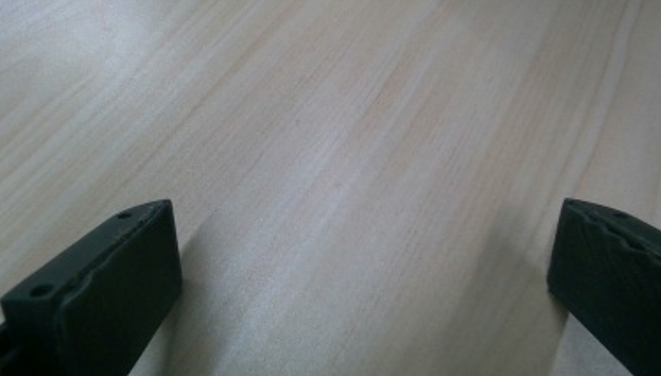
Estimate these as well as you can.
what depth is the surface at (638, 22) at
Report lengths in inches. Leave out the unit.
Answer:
5.7
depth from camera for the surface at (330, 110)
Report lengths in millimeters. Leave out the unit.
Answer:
125
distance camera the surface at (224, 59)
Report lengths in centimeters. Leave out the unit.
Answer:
13.5
